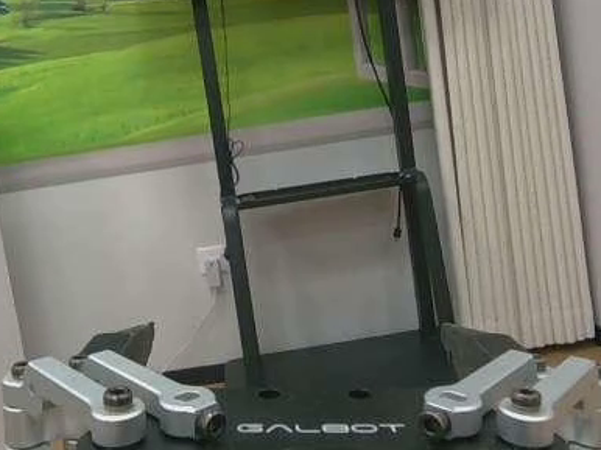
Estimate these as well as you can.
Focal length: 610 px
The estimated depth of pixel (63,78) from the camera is 176.0 cm.
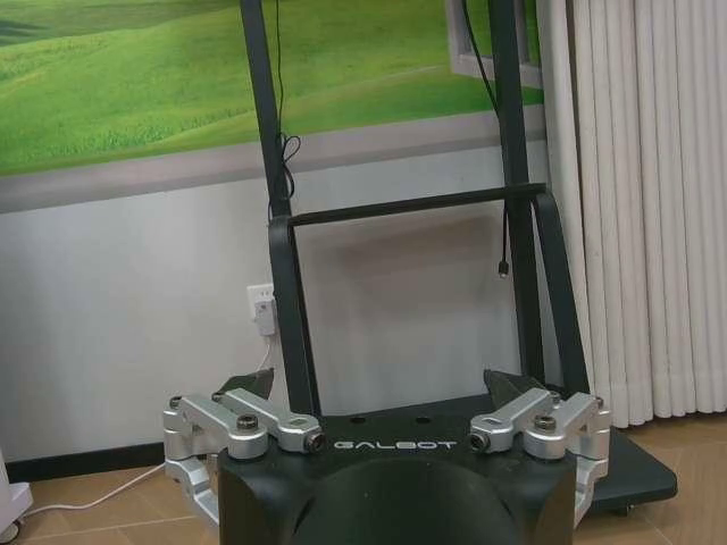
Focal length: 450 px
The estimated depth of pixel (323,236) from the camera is 108.4 cm.
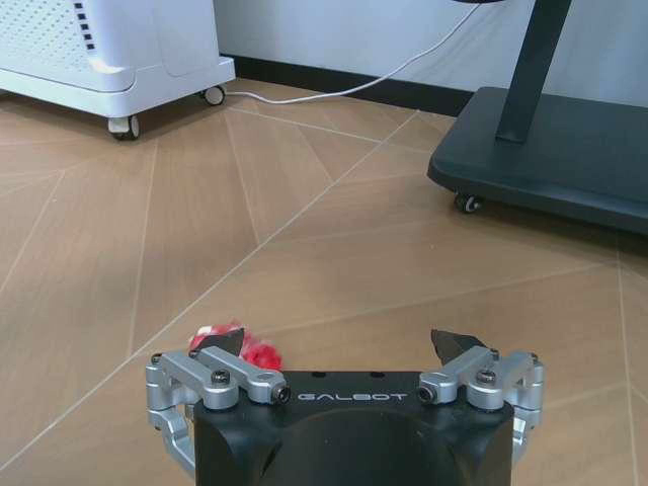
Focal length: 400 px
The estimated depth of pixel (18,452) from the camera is 28.7 cm.
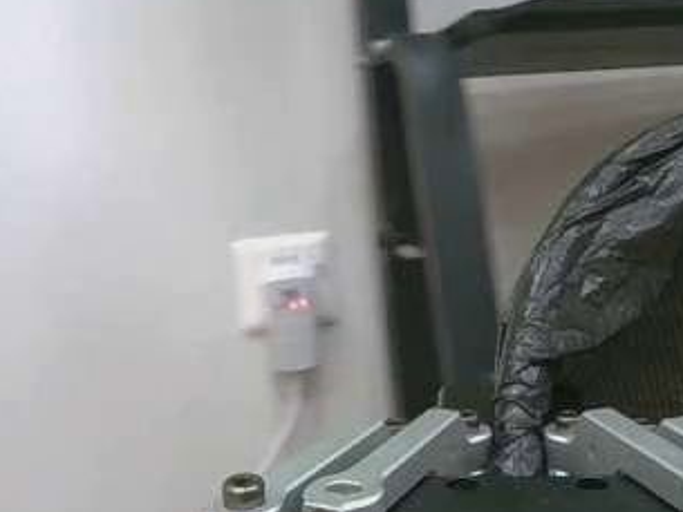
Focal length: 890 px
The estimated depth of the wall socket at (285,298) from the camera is 80.1 cm.
